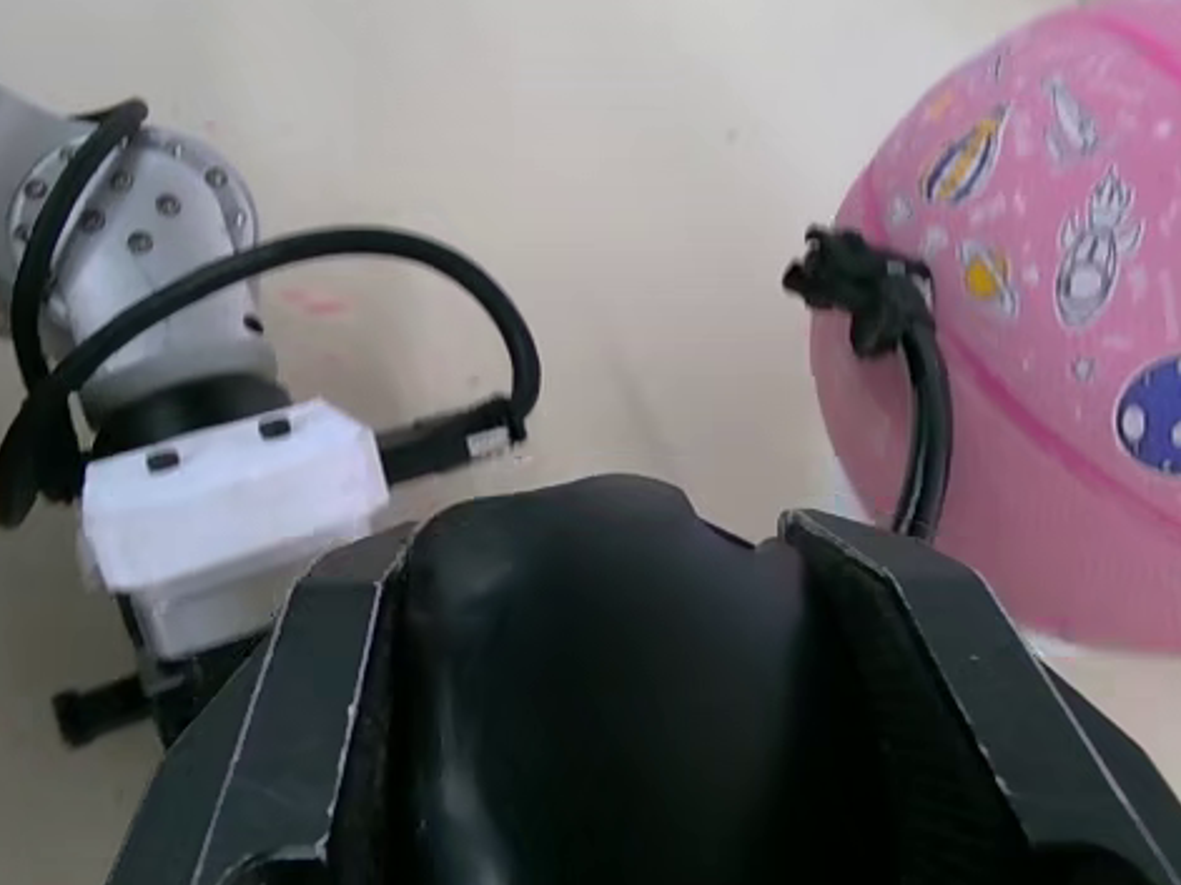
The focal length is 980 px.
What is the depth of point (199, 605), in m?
0.17
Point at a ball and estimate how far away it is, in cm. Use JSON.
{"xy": [1102, 189], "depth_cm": 20.7}
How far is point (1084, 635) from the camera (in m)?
0.24
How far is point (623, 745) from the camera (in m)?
0.07
